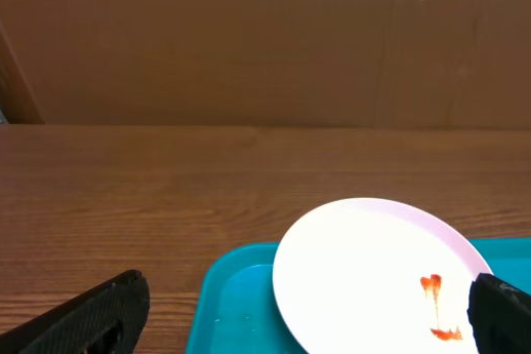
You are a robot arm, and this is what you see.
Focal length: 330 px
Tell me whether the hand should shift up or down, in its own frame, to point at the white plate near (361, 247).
Shift down.
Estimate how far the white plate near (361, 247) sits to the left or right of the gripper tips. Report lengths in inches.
Something like 2.0 in to the right.
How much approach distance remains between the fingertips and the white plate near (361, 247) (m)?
Something like 0.189 m.
